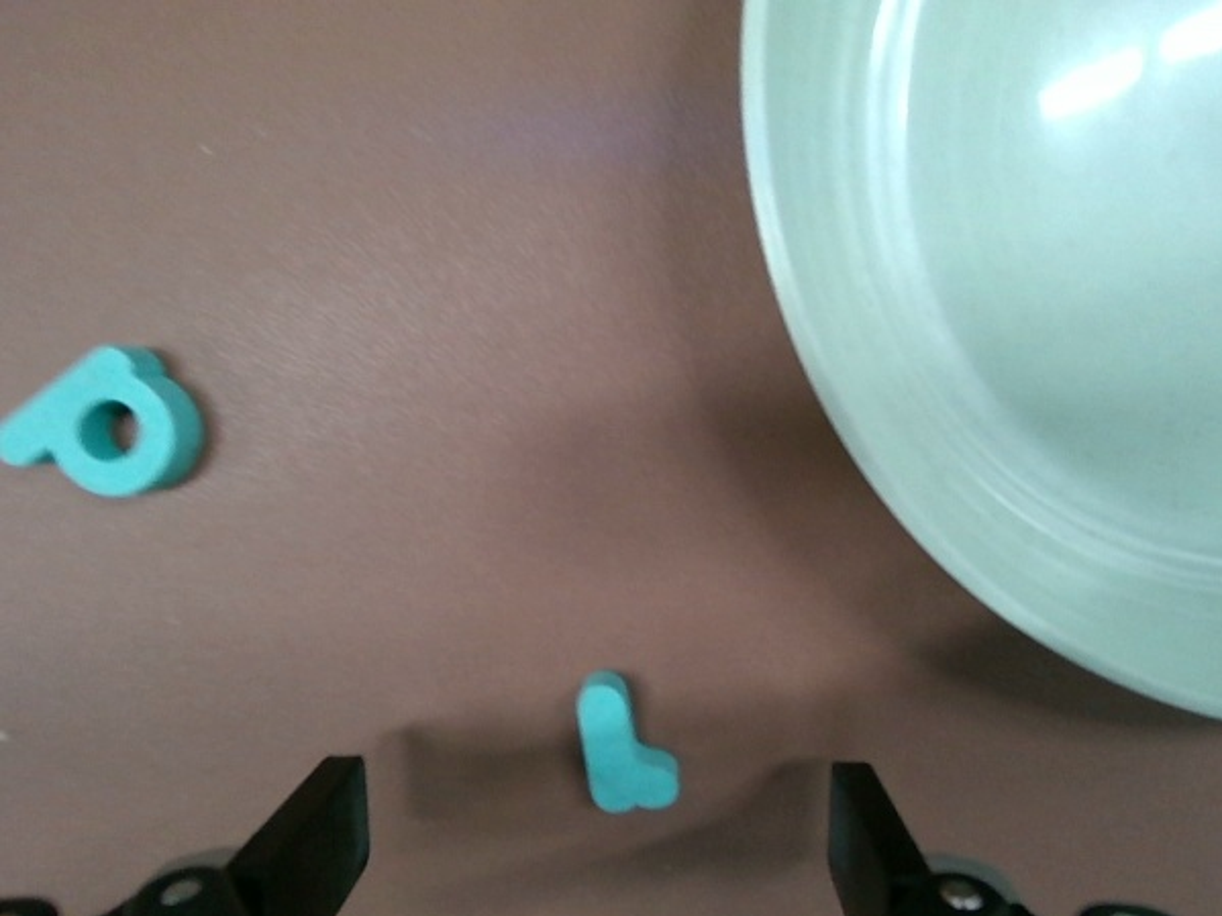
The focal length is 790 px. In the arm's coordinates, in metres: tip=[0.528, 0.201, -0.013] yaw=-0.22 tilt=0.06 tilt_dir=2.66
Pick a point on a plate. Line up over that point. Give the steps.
Plate: at (1031, 209)
Going straight down, the gripper lands at: (606, 780)
Offset right in the image ≈ 0.077 m
Offset up in the image ≈ 0.110 m
Image right, in the arm's axes = (cos(yaw), sin(yaw)) = (cos(-0.22), sin(-0.22)) = (0.976, -0.218)
Image up, in the arm's axes = (-sin(yaw), cos(yaw)) = (0.218, 0.976)
Move = offset right × image right + offset up × image up = 0.077 × (0.976, -0.218) + 0.110 × (0.218, 0.976) = (0.099, 0.091) m
Target = tip + move = (0.528, 0.201) + (0.099, 0.091) = (0.627, 0.292) m
Distance to move = √(0.099² + 0.091²) = 0.134 m
Lined up to begin with (within 0.02 m)? 0.134 ≥ 0.02, so no
